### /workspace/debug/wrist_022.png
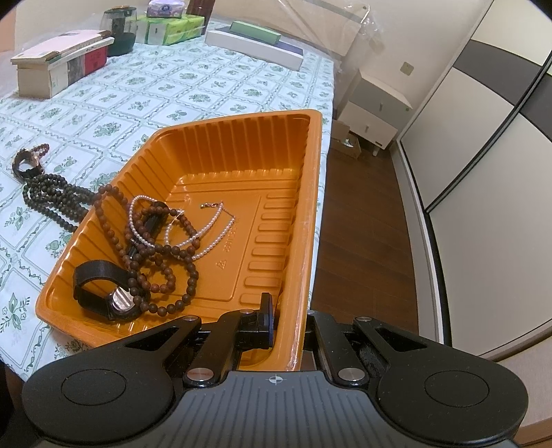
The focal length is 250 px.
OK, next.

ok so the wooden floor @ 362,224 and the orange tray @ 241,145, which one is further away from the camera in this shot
the wooden floor

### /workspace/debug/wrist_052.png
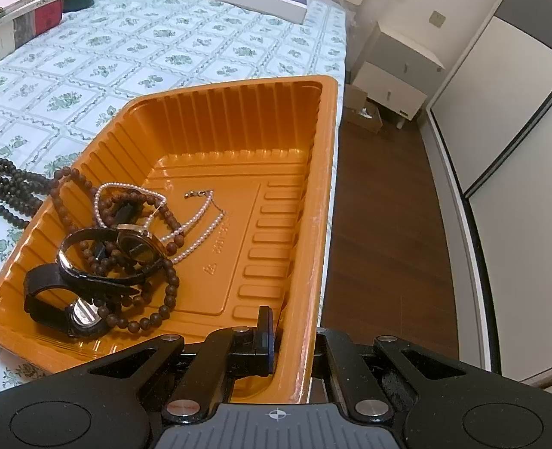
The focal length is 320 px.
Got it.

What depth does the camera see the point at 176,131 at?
287 millimeters

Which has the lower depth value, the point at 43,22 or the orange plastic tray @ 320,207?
the orange plastic tray @ 320,207

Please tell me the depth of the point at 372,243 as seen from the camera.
1076 millimeters

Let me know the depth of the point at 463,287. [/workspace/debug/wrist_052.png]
1011 millimeters

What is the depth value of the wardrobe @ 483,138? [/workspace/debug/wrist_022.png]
857 millimeters

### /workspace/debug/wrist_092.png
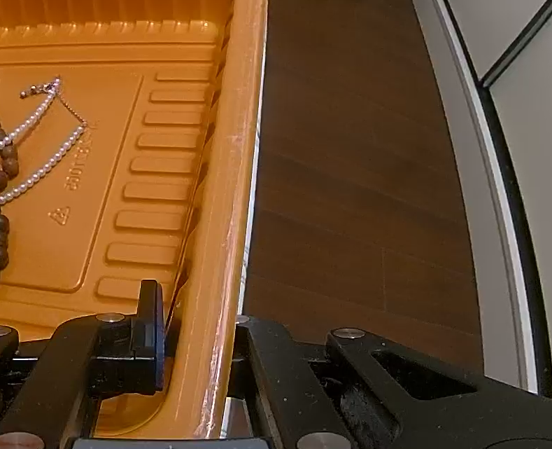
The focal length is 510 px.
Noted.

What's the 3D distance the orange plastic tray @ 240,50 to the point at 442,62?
1463 millimeters

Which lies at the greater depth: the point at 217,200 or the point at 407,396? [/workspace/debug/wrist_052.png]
the point at 217,200

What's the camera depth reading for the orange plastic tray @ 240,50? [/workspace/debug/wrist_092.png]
158 millimeters

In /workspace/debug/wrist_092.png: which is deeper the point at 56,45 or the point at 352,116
the point at 352,116

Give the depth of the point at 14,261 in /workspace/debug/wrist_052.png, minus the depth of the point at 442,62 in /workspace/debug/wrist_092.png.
-1305 millimeters

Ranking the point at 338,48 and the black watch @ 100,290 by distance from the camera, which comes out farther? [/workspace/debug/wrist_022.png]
the point at 338,48

